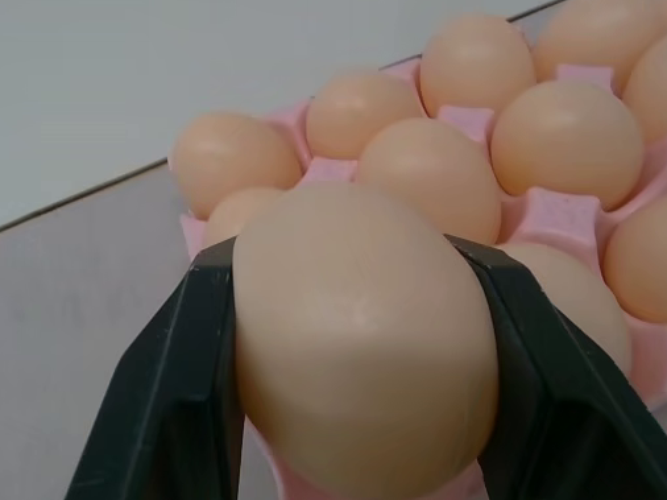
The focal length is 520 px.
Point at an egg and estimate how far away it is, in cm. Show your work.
Location: (365, 342)
Edge pixels: (237, 347), (493, 337)
Size in the image = √((493 − 237)² + (347 − 337)²) = 256 px
Real size ≈ 3.5 cm
Depth = focal length × real size / size in the image = 520 × 3.5 / 256 = 7.1 cm
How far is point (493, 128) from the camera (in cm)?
15.4
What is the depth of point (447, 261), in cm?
7.4
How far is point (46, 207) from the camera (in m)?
0.210
